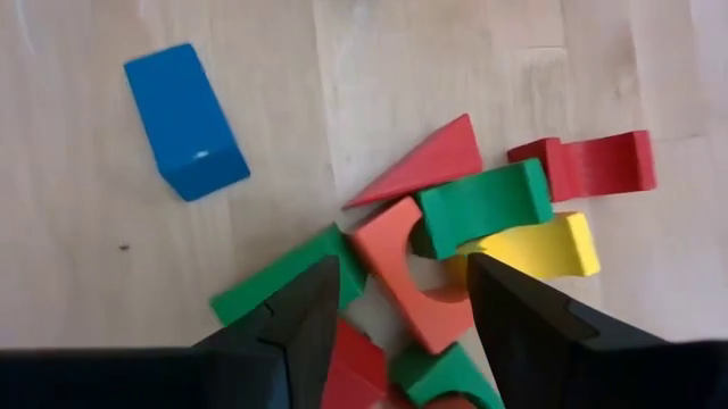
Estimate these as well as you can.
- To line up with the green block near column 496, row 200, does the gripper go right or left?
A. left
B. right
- B
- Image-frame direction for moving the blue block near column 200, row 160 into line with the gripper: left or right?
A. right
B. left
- A
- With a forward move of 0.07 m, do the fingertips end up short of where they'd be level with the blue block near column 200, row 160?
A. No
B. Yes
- A
